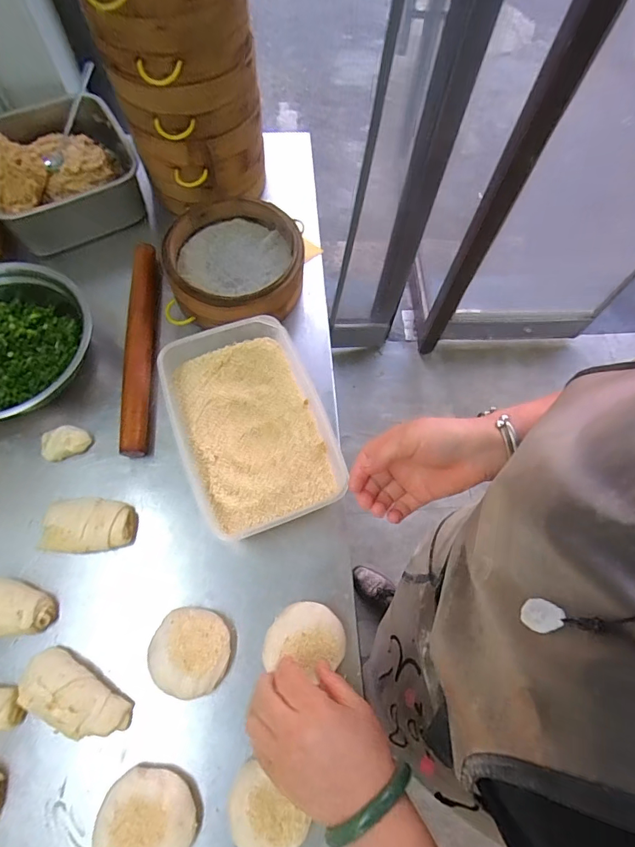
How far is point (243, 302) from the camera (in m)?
0.538
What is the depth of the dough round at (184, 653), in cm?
42.3
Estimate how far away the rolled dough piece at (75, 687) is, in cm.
40.1
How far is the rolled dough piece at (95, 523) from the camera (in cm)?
45.9
